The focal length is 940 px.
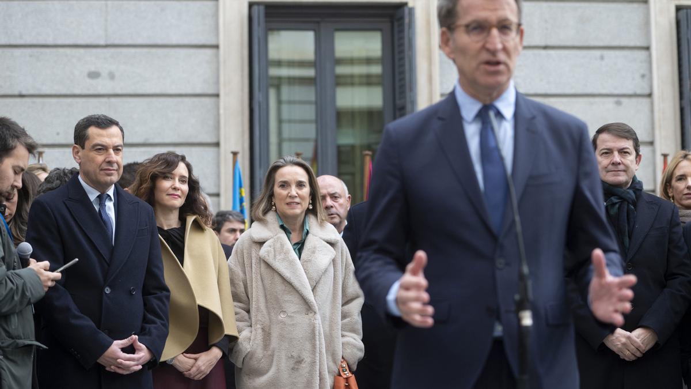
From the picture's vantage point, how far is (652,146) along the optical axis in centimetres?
1070

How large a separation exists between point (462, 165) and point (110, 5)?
26.5 ft

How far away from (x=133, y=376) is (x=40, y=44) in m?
5.93

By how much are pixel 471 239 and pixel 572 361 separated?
20.4 inches

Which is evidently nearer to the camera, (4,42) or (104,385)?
(104,385)

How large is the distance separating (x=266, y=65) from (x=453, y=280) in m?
7.89

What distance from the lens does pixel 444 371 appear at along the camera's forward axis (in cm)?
286

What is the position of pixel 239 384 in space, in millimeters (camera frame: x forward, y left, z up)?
(6004, 679, -1210)

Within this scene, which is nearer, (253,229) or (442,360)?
(442,360)

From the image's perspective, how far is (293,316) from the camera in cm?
593

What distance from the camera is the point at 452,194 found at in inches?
113

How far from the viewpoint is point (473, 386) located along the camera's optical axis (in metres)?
2.82

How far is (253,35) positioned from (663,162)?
4.76m

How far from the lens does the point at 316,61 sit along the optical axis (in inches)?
435

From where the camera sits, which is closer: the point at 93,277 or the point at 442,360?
the point at 442,360

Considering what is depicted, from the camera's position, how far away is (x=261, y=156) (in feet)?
33.7

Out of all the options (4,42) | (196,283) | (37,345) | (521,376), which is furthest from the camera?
(4,42)

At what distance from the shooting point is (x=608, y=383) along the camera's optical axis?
5688mm

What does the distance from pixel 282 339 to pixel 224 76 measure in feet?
16.4

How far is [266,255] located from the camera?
6047 millimetres

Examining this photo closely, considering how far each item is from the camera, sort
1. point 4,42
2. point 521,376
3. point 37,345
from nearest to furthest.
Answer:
point 521,376 → point 37,345 → point 4,42

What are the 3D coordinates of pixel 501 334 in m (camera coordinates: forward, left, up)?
(2.84, -0.47, -0.42)

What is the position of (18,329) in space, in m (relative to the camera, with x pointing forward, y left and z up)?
(4.81, 1.67, -0.69)
